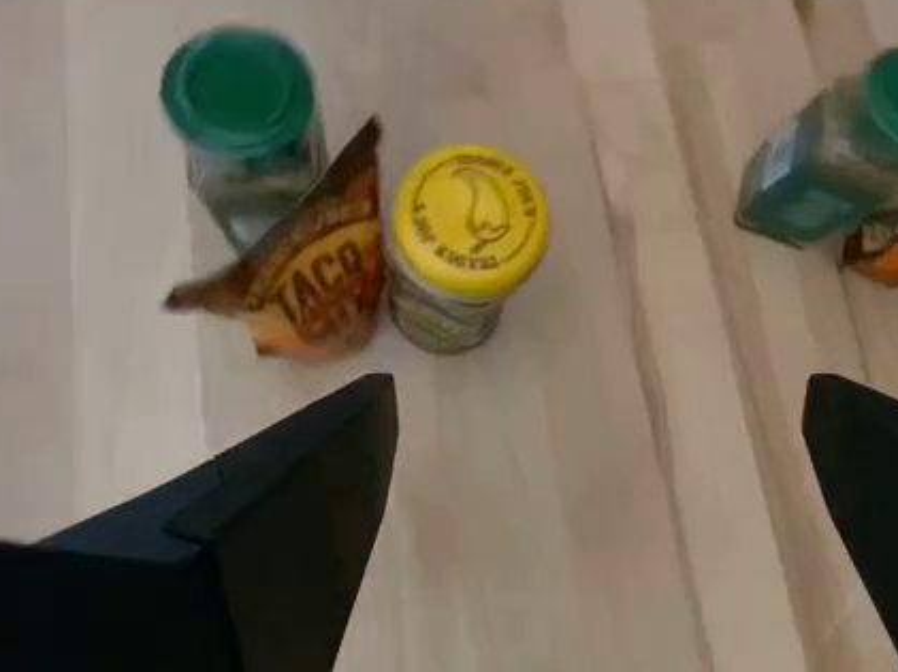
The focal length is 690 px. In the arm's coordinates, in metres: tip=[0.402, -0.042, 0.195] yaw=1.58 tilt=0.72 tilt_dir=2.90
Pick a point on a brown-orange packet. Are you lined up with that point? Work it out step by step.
Brown-orange packet: pixel (299, 267)
Spot straight below the gripper: (466, 495)
Error right in the image ≈ -0.063 m
Error up in the image ≈ 0.060 m
Image right, in the arm's axes = (cos(yaw), sin(yaw)) = (cos(1.58), sin(1.58)) = (-0.009, 1.000)
Image up, in the arm's axes = (-sin(yaw), cos(yaw)) = (-1.000, -0.009)
Move = error right × image right + error up × image up = -0.063 × (-0.009, 1.000) + 0.060 × (-1.000, -0.009) = (-0.059, -0.064) m
Target = tip + move = (0.402, -0.042) + (-0.059, -0.064) = (0.343, -0.106) m
Distance to move = √((-0.059)² + (-0.064)²) = 0.087 m
Lined up (within 0.02 m)? 0.087 ≥ 0.02, so no
